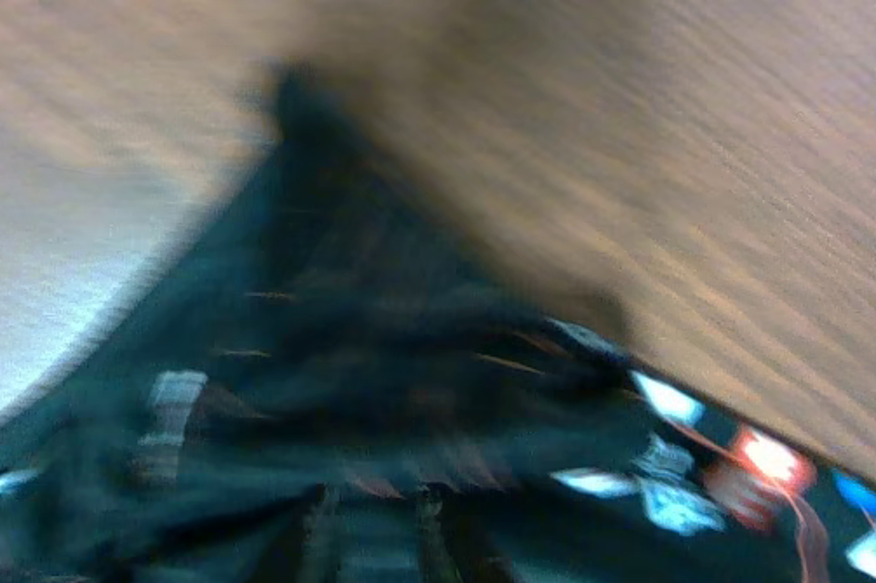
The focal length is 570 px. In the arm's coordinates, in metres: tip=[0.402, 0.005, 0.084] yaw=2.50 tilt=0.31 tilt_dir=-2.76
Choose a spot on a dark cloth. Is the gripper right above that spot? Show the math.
Dark cloth: pixel (340, 411)
Going straight down, the gripper lands at: (328, 365)
Offset right in the image ~ 0.004 m
Offset up in the image ~ -0.016 m
Image right, in the arm's axes = (cos(yaw), sin(yaw)) = (cos(2.50), sin(2.50)) = (-0.801, 0.598)
Image up, in the arm's axes = (-sin(yaw), cos(yaw)) = (-0.598, -0.801)
Move = offset right * image right + offset up * image up = 0.004 * (-0.801, 0.598) + (-0.016) * (-0.598, -0.801) = (0.006, 0.015) m
Target = tip + move = (0.402, 0.005) + (0.006, 0.015) = (0.408, 0.020) m
Length of the move = sqrt(0.006**2 + 0.015**2) = 0.016 m
Lined up (within 0.02 m)? 0.016 < 0.02, so yes
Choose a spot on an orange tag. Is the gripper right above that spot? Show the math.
Orange tag: pixel (749, 486)
Going straight down, the gripper lands at: (328, 365)
Offset right in the image ~ 0.162 m
Offset up in the image ~ -0.054 m
Image right, in the arm's axes = (cos(yaw), sin(yaw)) = (cos(2.50), sin(2.50)) = (-0.801, 0.598)
Image up, in the arm's axes = (-sin(yaw), cos(yaw)) = (-0.598, -0.801)
Move = offset right * image right + offset up * image up = 0.162 * (-0.801, 0.598) + (-0.054) * (-0.598, -0.801) = (-0.097, 0.140) m
Target = tip + move = (0.402, 0.005) + (-0.097, 0.140) = (0.305, 0.145) m
Length of the move = sqrt((-0.097)**2 + 0.140**2) = 0.170 m
Lined up (within 0.02 m)? 0.170 >= 0.02, so no
